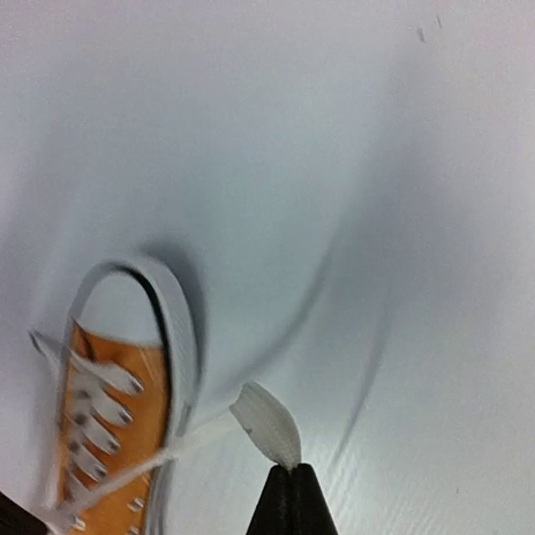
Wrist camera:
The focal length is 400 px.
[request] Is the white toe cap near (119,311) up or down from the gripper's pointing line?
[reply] down
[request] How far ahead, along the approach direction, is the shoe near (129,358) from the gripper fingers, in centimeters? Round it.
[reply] 10 cm
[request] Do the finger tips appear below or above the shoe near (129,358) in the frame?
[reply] below
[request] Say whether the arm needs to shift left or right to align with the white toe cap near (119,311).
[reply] left
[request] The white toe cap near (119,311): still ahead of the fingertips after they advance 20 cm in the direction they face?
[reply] nope
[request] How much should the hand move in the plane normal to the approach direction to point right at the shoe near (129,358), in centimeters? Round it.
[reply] left: 9 cm; down: 4 cm
